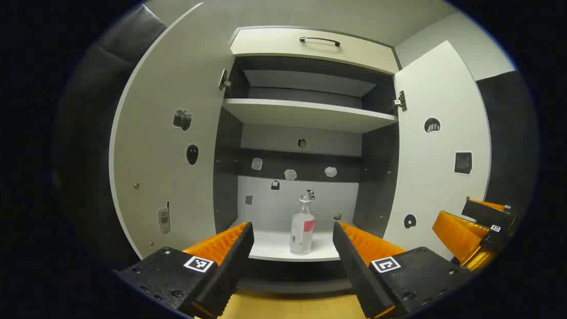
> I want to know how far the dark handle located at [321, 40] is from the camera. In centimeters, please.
33.6 cm
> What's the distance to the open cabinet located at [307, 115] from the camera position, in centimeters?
44.1 cm
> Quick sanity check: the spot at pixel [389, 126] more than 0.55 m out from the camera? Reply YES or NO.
NO
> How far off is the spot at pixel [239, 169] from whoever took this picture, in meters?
0.610 m
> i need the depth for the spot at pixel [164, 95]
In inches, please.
6.1 in
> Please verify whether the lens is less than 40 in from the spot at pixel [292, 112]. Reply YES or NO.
YES
